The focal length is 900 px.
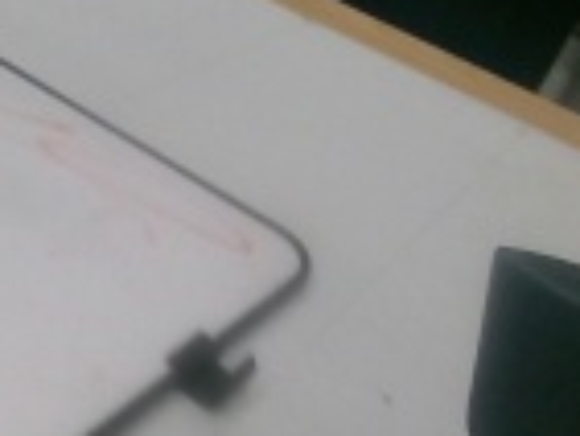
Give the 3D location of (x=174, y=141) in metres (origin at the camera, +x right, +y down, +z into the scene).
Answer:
(-0.043, -0.028, 0.330)

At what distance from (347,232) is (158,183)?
2.69 inches

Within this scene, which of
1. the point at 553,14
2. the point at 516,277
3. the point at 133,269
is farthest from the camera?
the point at 553,14

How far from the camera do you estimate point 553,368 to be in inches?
3.69

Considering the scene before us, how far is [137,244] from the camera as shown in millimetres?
265

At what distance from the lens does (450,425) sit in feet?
0.825

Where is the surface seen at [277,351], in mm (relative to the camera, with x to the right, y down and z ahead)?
(-4, 38, 253)

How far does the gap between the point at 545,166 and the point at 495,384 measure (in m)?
0.323

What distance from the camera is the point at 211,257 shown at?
0.893ft

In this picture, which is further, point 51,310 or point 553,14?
point 553,14

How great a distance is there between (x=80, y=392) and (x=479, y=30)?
1687 mm

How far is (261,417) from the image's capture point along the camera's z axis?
9.03 inches

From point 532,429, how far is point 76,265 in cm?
17.4

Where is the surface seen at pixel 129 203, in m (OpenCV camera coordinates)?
(-0.051, -0.005, 0.282)

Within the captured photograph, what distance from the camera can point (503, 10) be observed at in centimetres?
176.0

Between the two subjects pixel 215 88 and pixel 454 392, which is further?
pixel 215 88

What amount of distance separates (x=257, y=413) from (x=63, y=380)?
0.051 metres

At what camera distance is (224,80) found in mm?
387

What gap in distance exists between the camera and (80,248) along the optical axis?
0.834 ft

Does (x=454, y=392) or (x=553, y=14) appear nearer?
(x=454, y=392)

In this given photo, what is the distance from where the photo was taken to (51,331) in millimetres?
222

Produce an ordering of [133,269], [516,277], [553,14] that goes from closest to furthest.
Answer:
[516,277], [133,269], [553,14]

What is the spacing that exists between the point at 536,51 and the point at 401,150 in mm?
1428
